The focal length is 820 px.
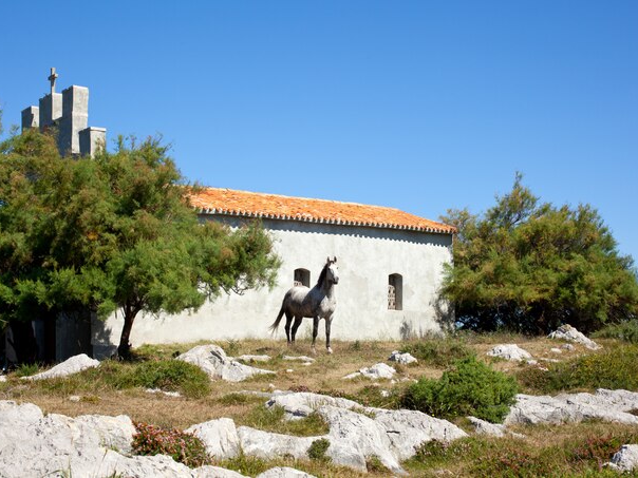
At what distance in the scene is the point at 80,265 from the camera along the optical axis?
780 inches

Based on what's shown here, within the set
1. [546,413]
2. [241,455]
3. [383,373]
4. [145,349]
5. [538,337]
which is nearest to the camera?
[241,455]

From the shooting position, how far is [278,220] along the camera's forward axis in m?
27.7

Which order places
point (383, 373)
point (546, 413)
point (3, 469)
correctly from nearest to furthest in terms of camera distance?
point (3, 469)
point (546, 413)
point (383, 373)

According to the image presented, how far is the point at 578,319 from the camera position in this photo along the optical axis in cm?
3121

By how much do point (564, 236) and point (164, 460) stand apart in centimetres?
2577

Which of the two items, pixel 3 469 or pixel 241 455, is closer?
pixel 3 469

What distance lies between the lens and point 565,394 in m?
16.3

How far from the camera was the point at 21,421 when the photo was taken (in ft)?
26.9

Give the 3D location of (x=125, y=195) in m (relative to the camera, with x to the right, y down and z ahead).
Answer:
(-4.85, -1.08, 20.39)

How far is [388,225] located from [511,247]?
509 cm

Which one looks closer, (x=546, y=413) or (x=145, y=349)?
(x=546, y=413)

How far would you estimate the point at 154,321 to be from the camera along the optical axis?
81.4 feet

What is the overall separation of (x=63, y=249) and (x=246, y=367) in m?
5.42

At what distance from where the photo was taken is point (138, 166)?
67.5ft

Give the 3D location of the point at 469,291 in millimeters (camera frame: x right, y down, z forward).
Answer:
(5702, 2001, 30921)

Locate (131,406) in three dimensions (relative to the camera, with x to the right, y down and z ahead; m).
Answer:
(-2.95, 2.65, 12.84)

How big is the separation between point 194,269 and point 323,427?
9.25 meters

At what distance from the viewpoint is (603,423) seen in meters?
13.3

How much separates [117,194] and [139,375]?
21.8 feet

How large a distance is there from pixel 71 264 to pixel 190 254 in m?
2.91

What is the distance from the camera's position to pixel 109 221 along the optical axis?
773 inches
